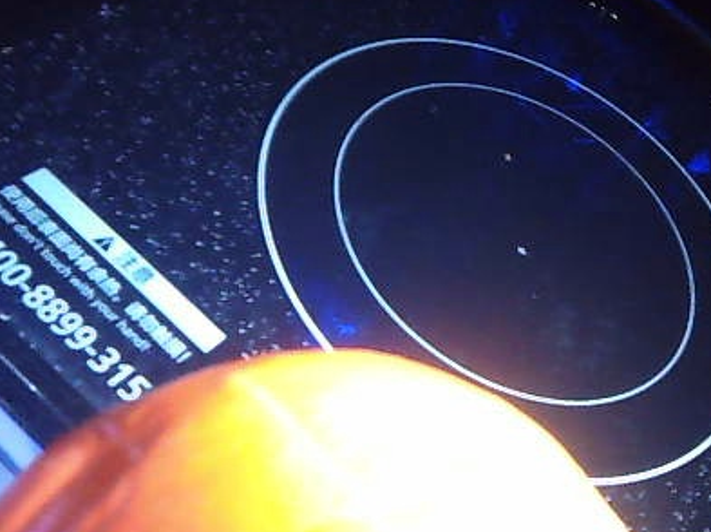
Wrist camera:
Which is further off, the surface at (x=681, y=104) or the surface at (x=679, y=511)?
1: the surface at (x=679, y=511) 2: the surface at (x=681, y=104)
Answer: 2
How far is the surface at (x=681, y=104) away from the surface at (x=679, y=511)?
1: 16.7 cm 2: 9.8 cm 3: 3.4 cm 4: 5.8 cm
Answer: 1
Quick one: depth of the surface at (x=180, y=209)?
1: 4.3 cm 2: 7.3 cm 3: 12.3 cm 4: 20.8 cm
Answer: 4
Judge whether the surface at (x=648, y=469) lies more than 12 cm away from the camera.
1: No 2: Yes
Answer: 2
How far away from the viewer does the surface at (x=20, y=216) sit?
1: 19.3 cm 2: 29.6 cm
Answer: 1
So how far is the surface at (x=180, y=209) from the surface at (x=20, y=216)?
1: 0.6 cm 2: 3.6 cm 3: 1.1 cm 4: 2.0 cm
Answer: 2
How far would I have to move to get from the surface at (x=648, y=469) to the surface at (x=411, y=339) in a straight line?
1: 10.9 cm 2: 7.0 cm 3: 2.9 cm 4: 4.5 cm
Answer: 2
